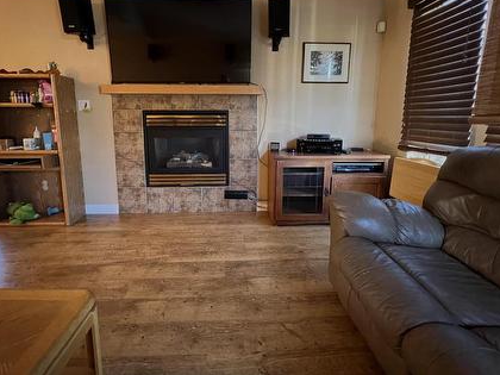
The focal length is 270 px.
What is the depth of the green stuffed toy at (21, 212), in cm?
280.1
